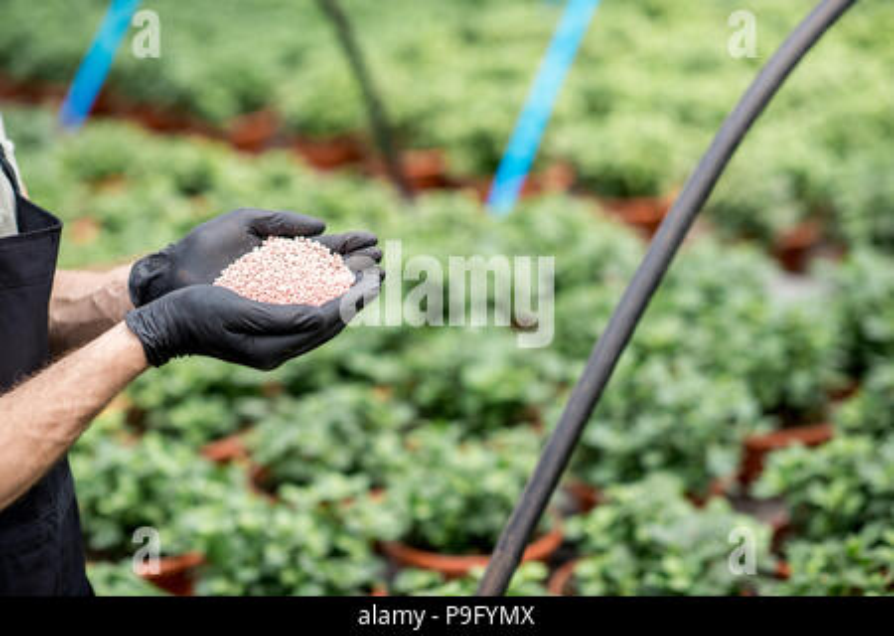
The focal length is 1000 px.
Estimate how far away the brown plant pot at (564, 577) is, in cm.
272.2
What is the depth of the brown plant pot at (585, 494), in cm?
319.3
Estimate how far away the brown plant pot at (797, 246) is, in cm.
508.6
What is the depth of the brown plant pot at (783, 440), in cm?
333.8
